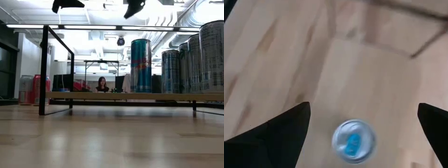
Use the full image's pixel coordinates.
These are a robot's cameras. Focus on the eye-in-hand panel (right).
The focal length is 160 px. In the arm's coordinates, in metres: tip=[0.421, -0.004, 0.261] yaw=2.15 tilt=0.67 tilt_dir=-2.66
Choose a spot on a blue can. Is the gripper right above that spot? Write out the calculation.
Blue can: at (353, 140)
Where the gripper would land: (349, 122)
Offset right in the picture ≈ 0.009 m
Offset up in the picture ≈ -0.035 m
Picture right, in the arm's axes = (cos(yaw), sin(yaw)) = (cos(2.15), sin(2.15)) = (-0.547, 0.837)
Picture up, in the arm's axes = (-sin(yaw), cos(yaw)) = (-0.837, -0.547)
Move = offset right × picture right + offset up × picture up = 0.009 × (-0.547, 0.837) + (-0.035) × (-0.837, -0.547) = (0.024, 0.027) m
Target = tip + move = (0.421, -0.004) + (0.024, 0.027) = (0.445, 0.023) m
Distance to move = √(0.024² + 0.027²) = 0.036 m
Lined up (within 0.02 m)? 0.036 ≥ 0.02, so no
